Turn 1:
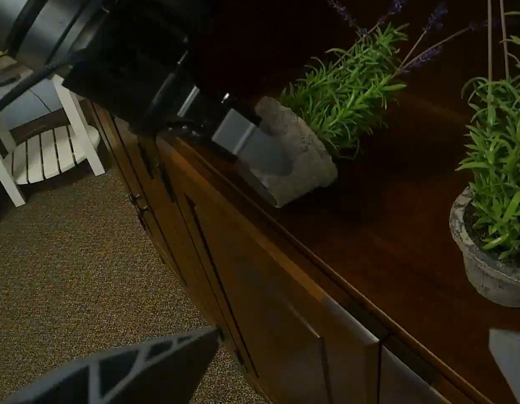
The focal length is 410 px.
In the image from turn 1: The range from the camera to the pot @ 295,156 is 0.343m.
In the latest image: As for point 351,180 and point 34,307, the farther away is point 34,307.
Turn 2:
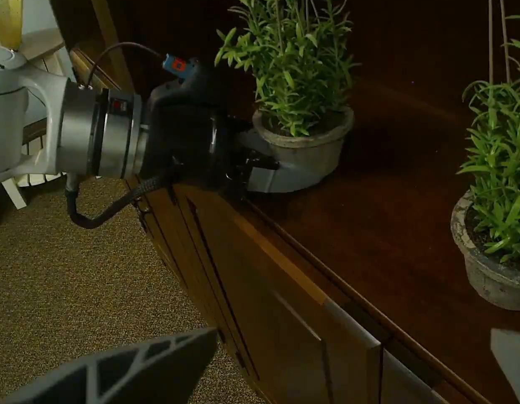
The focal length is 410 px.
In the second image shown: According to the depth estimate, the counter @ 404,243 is 0.331m from the camera.
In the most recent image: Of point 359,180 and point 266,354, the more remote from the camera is point 266,354.
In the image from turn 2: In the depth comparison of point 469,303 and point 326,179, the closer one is point 469,303.
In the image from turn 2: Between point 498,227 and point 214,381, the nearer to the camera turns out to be point 498,227.
